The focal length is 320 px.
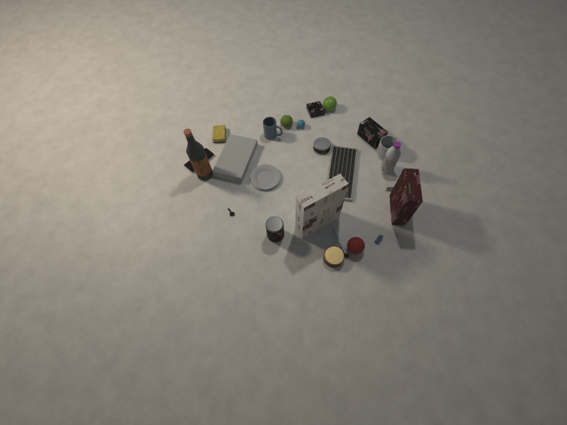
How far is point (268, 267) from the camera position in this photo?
1.324 metres

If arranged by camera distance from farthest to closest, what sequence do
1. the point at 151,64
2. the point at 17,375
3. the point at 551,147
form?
the point at 151,64
the point at 551,147
the point at 17,375

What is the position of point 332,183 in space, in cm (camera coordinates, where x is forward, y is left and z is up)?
(117.9, -18.2, 10.6)

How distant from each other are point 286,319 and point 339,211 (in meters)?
0.491

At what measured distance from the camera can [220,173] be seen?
1504 mm

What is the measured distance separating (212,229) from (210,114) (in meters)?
0.692

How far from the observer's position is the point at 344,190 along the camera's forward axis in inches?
47.46

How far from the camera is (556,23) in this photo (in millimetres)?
2029

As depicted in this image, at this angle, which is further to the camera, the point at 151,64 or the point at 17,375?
the point at 151,64

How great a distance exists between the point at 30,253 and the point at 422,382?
165.3cm

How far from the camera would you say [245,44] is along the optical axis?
200.7 cm

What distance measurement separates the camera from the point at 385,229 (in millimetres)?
1391

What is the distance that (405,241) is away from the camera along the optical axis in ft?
4.470

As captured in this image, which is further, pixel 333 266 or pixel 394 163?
pixel 394 163

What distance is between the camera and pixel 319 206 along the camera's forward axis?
3.926 ft

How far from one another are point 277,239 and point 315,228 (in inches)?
6.59

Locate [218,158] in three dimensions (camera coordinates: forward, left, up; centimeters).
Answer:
(154.5, 31.3, 26.2)

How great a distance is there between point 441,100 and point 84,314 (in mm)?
1991

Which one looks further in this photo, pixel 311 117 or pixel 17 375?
pixel 311 117

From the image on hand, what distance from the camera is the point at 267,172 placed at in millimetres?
1542

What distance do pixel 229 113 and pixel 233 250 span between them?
31.28 inches

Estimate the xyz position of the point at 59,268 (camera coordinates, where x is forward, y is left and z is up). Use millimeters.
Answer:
(1344, 943, -234)

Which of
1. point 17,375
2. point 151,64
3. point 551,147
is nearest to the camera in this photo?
point 17,375
